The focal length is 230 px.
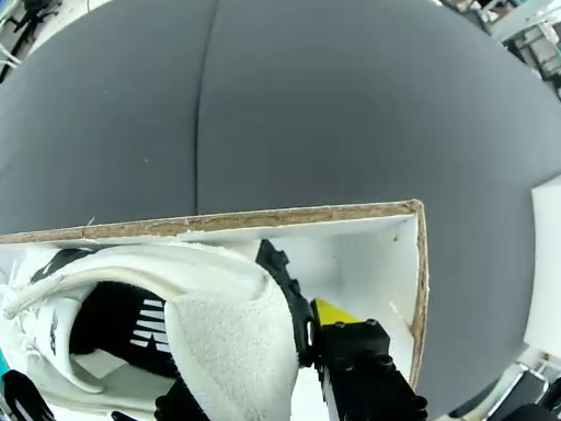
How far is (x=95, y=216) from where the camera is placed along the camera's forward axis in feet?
0.536

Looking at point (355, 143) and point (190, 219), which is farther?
point (355, 143)

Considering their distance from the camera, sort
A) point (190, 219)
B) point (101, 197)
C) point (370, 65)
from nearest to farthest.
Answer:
1. point (190, 219)
2. point (101, 197)
3. point (370, 65)

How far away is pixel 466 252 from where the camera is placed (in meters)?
0.187

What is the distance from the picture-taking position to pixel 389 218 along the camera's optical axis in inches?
3.04

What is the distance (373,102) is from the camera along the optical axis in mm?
185

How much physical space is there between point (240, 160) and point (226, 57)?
10.5 cm

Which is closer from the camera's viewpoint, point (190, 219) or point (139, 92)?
point (190, 219)

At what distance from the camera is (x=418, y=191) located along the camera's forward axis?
0.184 m

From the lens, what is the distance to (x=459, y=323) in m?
0.184

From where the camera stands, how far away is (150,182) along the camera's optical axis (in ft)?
0.554

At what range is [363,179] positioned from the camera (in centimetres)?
18.1

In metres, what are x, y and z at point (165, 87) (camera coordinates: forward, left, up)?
(0.172, 0.107, 0.113)

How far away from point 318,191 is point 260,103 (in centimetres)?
8.7

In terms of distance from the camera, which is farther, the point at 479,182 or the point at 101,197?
the point at 479,182

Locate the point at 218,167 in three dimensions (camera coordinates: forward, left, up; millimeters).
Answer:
(173, 48, 33)

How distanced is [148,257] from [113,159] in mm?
152

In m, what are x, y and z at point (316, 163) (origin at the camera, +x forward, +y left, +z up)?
(0.179, -0.028, 0.037)

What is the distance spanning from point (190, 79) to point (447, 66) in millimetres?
305

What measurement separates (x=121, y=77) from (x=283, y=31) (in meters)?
0.174

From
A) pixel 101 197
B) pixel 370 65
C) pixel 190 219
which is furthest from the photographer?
pixel 370 65

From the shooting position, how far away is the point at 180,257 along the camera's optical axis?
0.076 m

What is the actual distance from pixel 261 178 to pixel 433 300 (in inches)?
7.98
